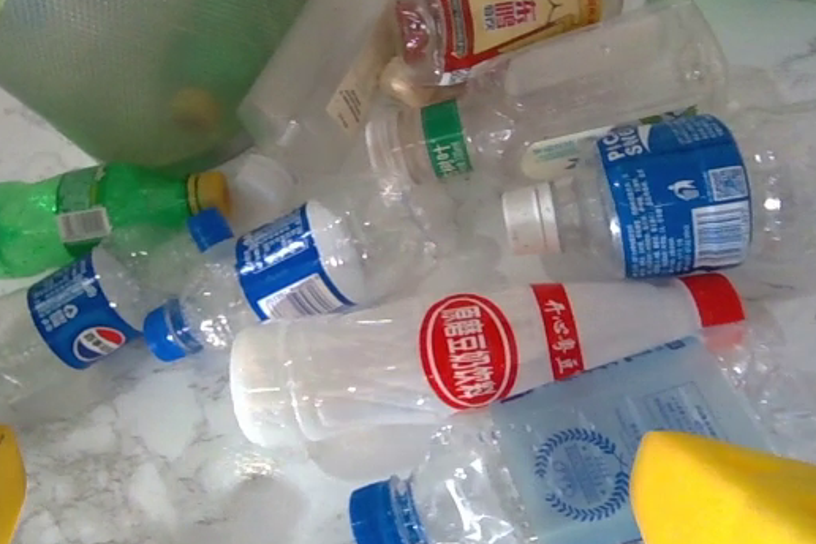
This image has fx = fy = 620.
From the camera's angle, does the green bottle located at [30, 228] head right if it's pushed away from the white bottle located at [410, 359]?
No.
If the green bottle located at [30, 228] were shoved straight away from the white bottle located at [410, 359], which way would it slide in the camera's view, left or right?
Left.
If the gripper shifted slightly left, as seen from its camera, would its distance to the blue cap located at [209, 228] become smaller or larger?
Smaller.
